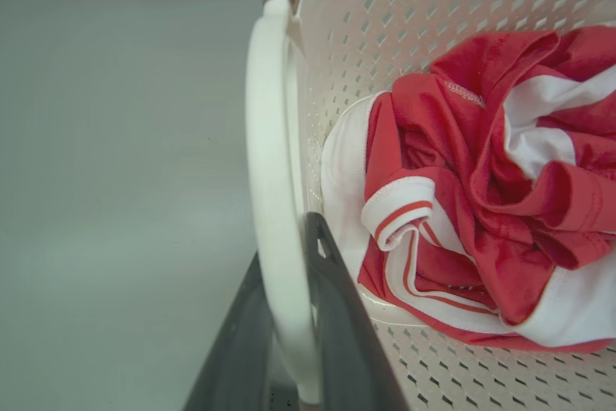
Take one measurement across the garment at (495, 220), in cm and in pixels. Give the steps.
Physical size ≈ 19.0 cm
Edges: (495, 33), (495, 345)
Apparent size = 345 − 33 = 312 px
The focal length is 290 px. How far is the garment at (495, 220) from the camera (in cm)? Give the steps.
Distance from the camera = focal length × physical size ÷ apparent size = 290 × 19.0 ÷ 312 = 17.7 cm
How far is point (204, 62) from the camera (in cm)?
37.3
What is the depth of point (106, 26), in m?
0.366
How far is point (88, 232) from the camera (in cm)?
34.9
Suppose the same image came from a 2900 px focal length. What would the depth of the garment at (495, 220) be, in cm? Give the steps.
Distance from the camera = focal length × physical size ÷ apparent size = 2900 × 19.0 ÷ 312 = 176.6 cm
